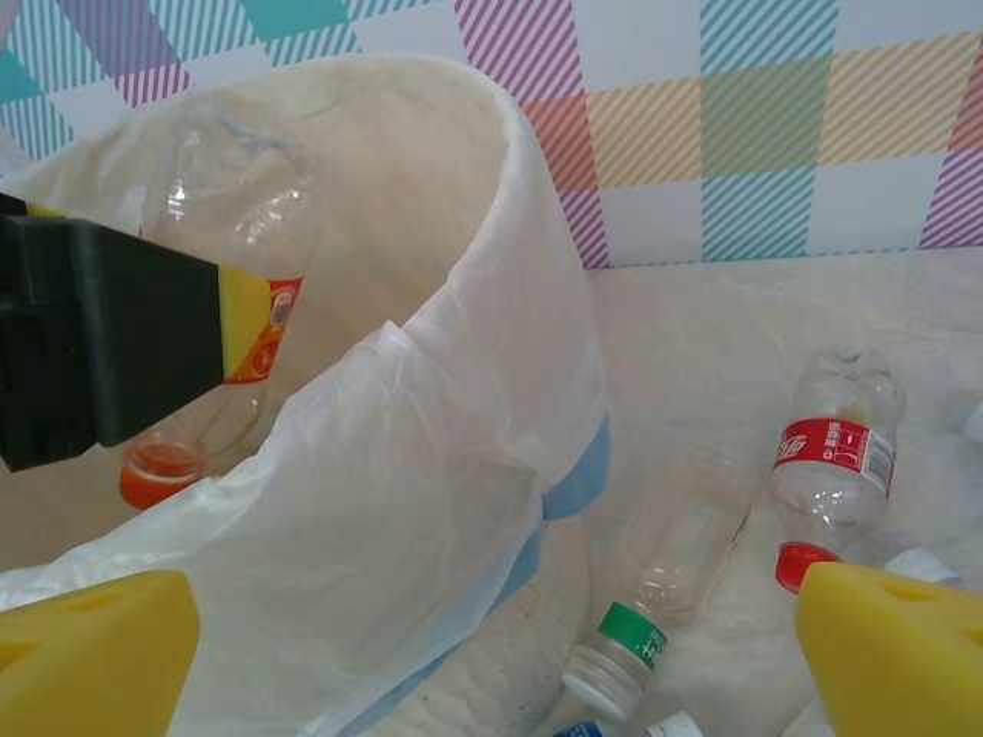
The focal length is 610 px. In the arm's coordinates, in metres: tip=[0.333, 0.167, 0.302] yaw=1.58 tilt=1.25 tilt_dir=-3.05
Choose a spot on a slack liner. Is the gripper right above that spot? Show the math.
Slack liner: pixel (384, 507)
Where the gripper would land: below the picture
Error right in the picture ≈ -0.028 m
Error up in the picture ≈ 0.030 m
Picture right, in the arm's axes = (cos(yaw), sin(yaw)) = (cos(1.58), sin(1.58)) = (-0.009, 1.000)
Picture up, in the arm's axes = (-sin(yaw), cos(yaw)) = (-1.000, -0.009)
Move = error right × picture right + error up × picture up = -0.028 × (-0.009, 1.000) + 0.030 × (-1.000, -0.009) = (-0.030, -0.028) m
New position = tip + move = (0.333, 0.167) + (-0.030, -0.028) = (0.303, 0.139) m
Length of the move = √((-0.030)² + (-0.028)²) = 0.041 m
Lined up (within 0.02 m)? 0.041 ≥ 0.02, so no
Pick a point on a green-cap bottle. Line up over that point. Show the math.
Green-cap bottle: pixel (676, 553)
Where the gripper would land: below the picture
Error right in the picture ≈ 0.050 m
Error up in the picture ≈ 0.144 m
Picture right, in the arm's axes = (cos(yaw), sin(yaw)) = (cos(1.58), sin(1.58)) = (-0.009, 1.000)
Picture up, in the arm's axes = (-sin(yaw), cos(yaw)) = (-1.000, -0.009)
Move = error right × picture right + error up × picture up = 0.050 × (-0.009, 1.000) + 0.144 × (-1.000, -0.009) = (-0.144, 0.049) m
New position = tip + move = (0.333, 0.167) + (-0.144, 0.049) = (0.189, 0.216) m
Length of the move = √((-0.144)² + 0.049²) = 0.152 m
Lined up before moving (within 0.02 m)? 0.152 ≥ 0.02, so no
